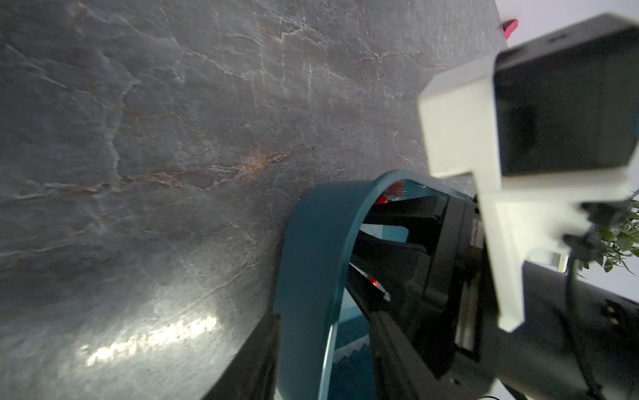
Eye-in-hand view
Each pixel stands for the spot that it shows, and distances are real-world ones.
- What's the distance between point (118, 300) and point (56, 203)? Roughly is fine. Answer in a sentence.
- The Euclidean distance from point (118, 300) to point (56, 203) measures 0.04m.
- What's the distance from my viewpoint to point (559, 24)? Roughly is fine. Answer in a sentence.
- The picture puts point (559, 24) at a depth of 0.47m.
- Who is nearer to the camera, point (225, 384) or point (87, 356)? Answer in a sentence.
- Of point (225, 384) and point (87, 356), the shallower in depth is point (225, 384).
- Please report the distance between the lens and point (208, 46). Roughly is fine. Answer in a sentence.
- Point (208, 46) has a depth from the camera of 0.11m.
- Is point (118, 300) out past 0.21m from the camera? True or false?
- false
- Compute the depth of point (187, 313) in camera coordinates. Roughly is fine. Answer in a sentence.
- The distance between the lens and point (187, 313) is 0.12m.
- what is distance of point (56, 203) to the camera
Roughly is fine. Answer in a sentence.
- From the lens, point (56, 203) is about 0.08m away.
